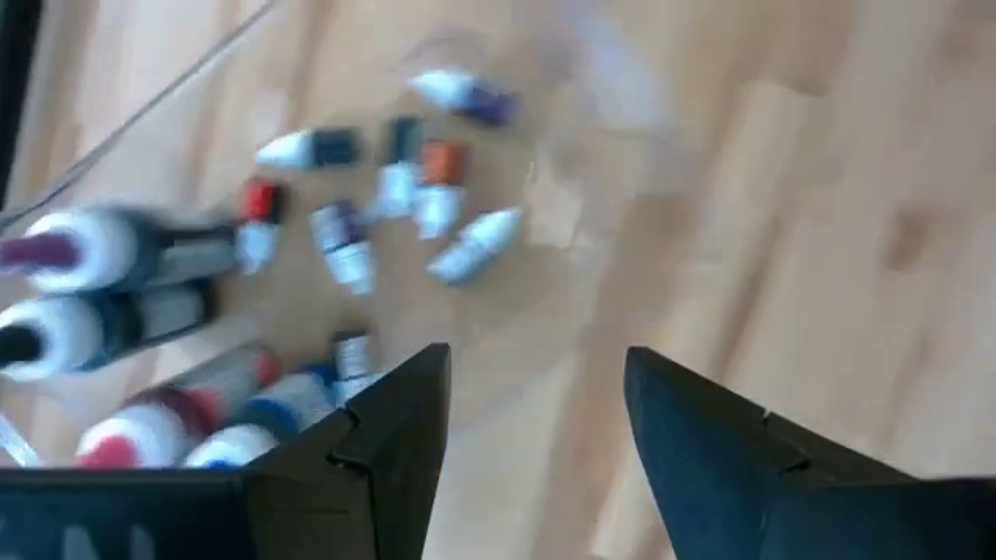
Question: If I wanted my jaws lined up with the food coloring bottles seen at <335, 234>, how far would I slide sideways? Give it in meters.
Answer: 0.096 m left

